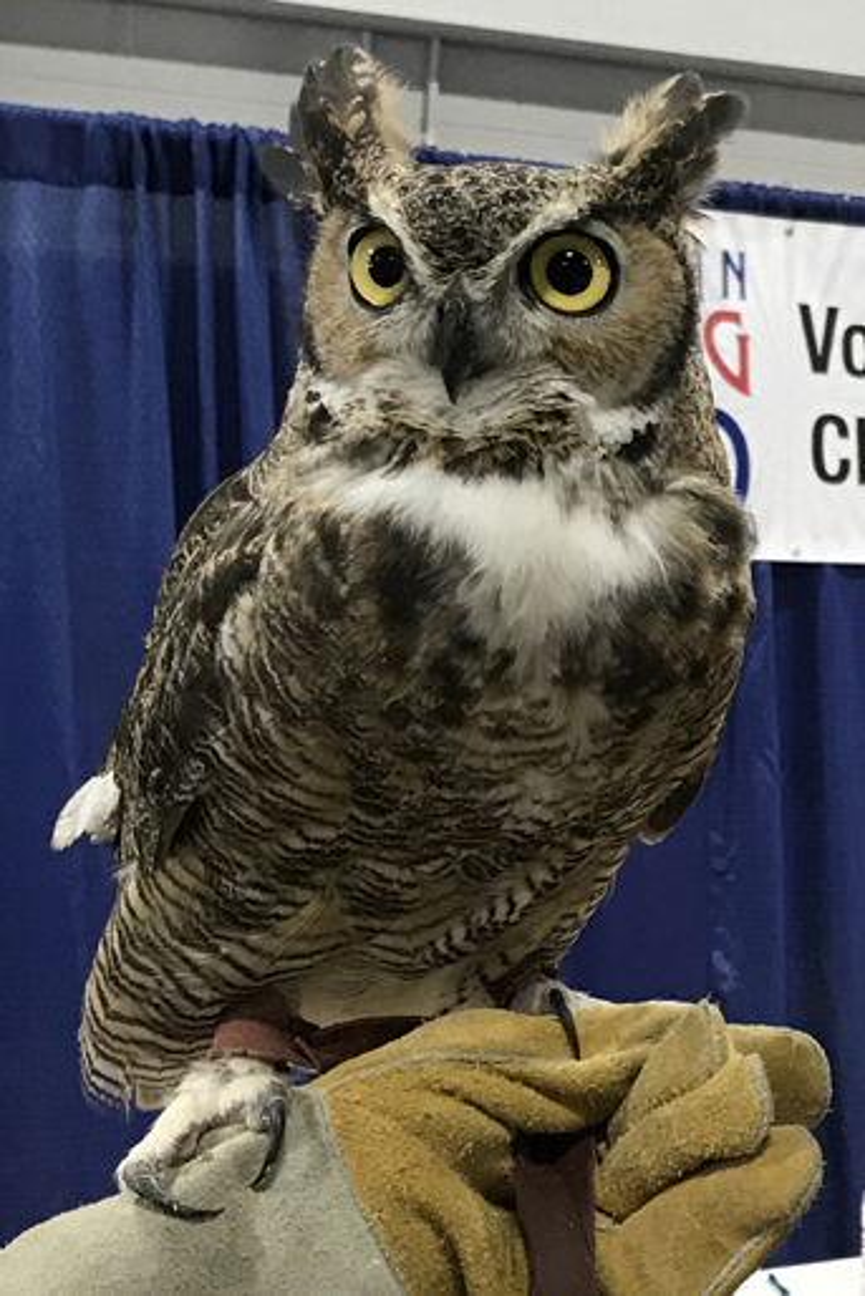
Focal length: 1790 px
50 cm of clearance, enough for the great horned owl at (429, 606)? yep
